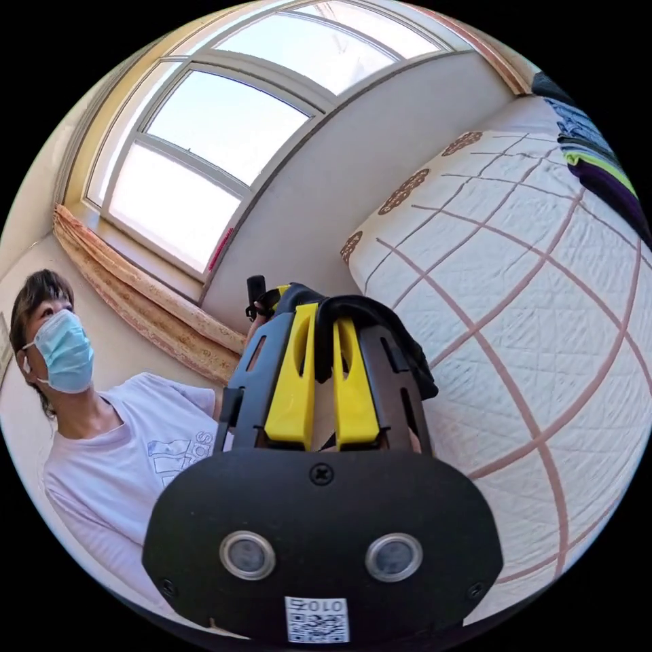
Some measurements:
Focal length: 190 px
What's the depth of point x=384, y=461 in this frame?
4.7 cm
